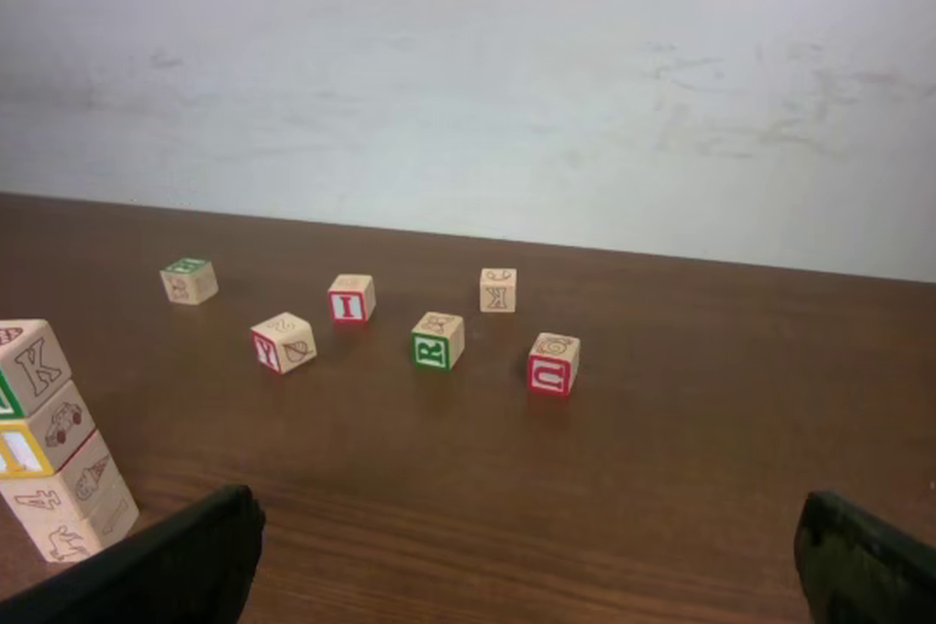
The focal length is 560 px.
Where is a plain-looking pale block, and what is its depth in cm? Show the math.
Location: (281, 335)
Edges: (257, 355), (310, 330)
Size in the image = √((310 - 257)² + (355 - 330)²) = 59 px
Physical size ≈ 4.3 cm
Distance = focal length · physical size / size in the image = 560 · 4.3 / 59 = 40.8 cm
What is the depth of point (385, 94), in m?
0.589
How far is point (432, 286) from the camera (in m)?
0.537
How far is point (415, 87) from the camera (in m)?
0.580
